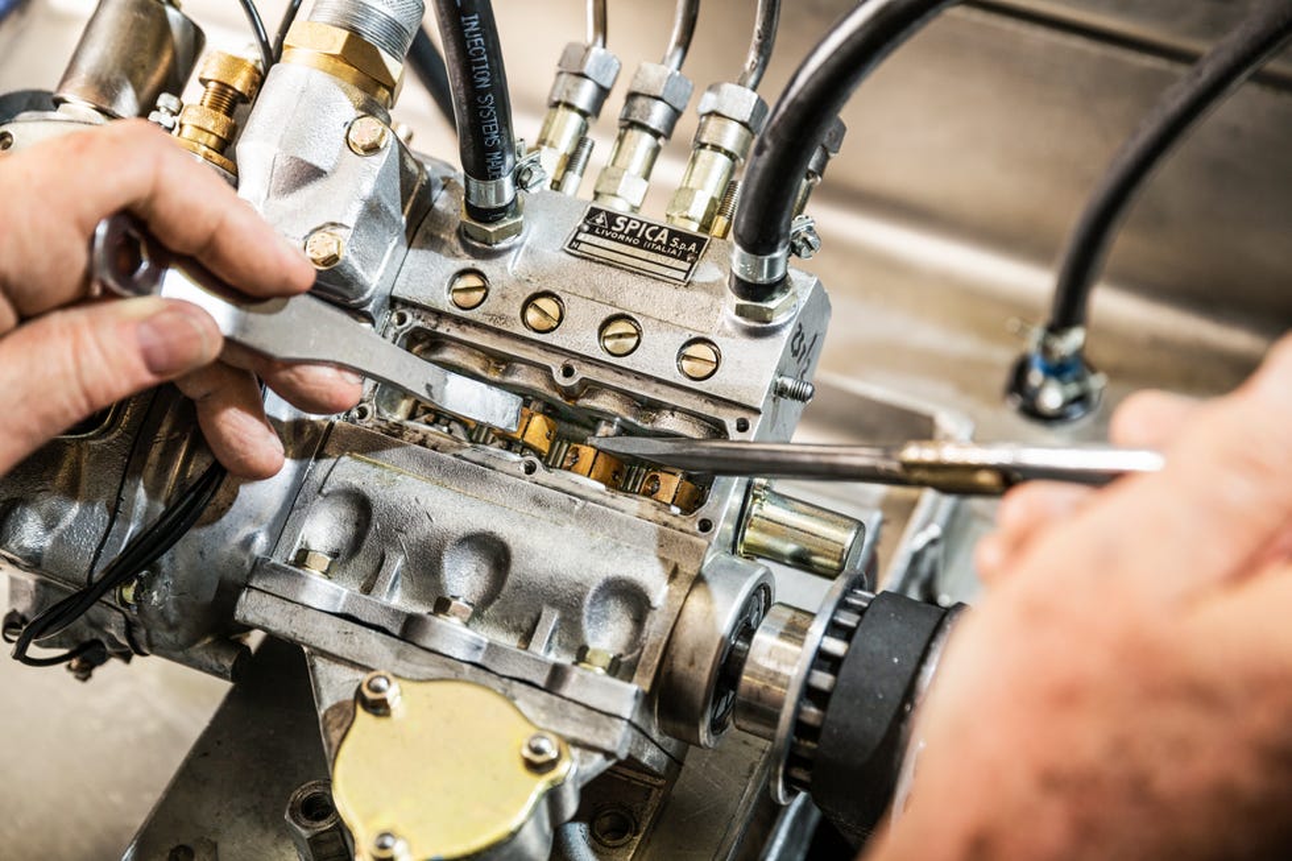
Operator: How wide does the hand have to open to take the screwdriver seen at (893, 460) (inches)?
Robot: roughly 0.3 in
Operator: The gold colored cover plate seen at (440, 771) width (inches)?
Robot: roughly 2.3 in
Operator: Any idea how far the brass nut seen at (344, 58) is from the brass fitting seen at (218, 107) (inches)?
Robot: roughly 1.8 in
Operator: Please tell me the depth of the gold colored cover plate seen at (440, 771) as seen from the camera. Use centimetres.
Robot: roughly 39.3 cm
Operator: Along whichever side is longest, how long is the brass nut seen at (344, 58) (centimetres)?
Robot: roughly 3.4 cm
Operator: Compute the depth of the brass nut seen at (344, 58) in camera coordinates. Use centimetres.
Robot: roughly 45.4 cm
